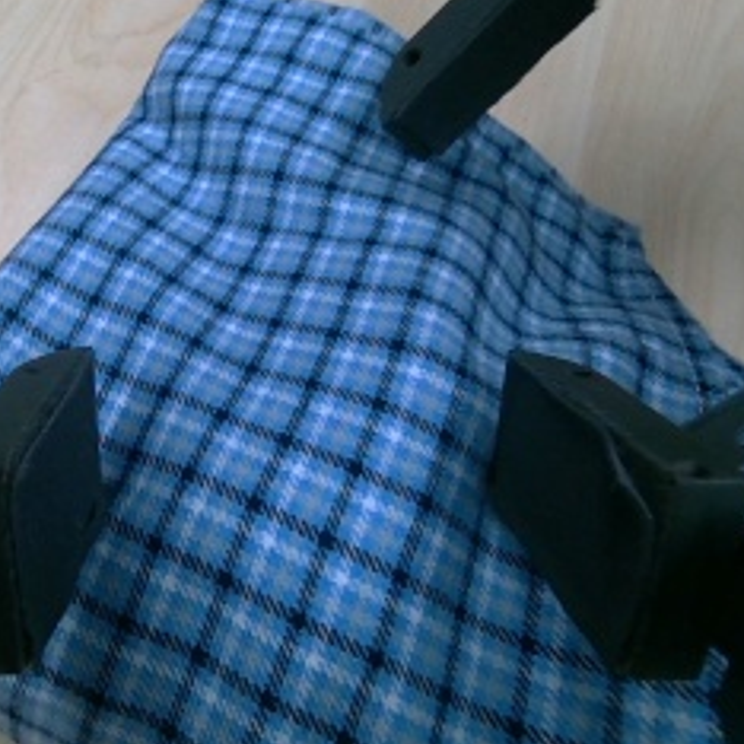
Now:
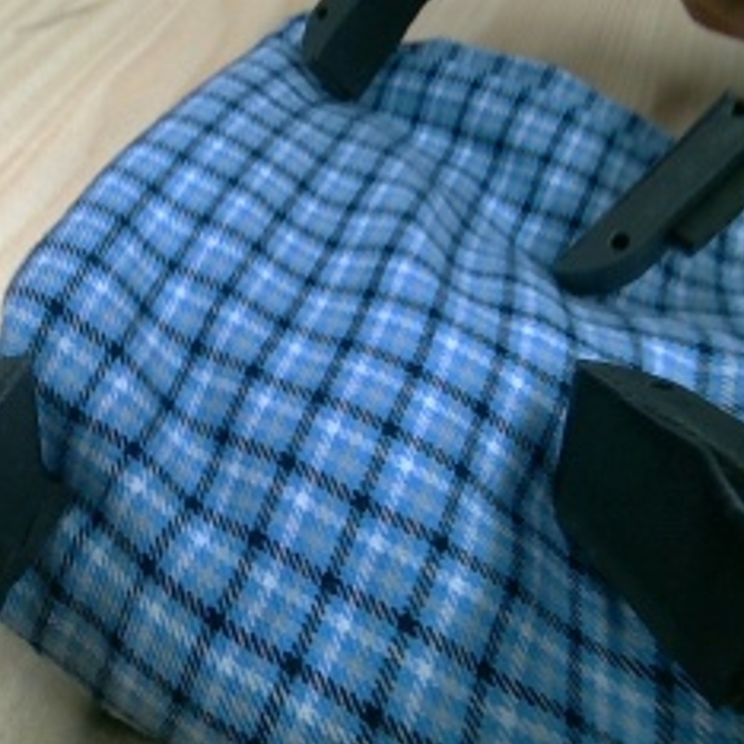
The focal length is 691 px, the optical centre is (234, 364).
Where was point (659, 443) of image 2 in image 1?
on the gripper
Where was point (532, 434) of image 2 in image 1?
moved
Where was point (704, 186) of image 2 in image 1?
moved
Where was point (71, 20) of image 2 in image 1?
out of view
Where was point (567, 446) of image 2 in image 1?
on the gripper
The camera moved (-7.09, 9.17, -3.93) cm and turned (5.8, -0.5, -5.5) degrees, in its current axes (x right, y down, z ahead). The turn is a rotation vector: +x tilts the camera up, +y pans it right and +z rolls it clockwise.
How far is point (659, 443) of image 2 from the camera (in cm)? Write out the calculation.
In image 1: it moves with the camera, so can't triangulate
Estimated depth ≈ 7.3 cm
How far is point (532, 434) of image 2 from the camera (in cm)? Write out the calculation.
In image 1: it moved, so can't triangulate
Estimated depth ≈ 9.5 cm
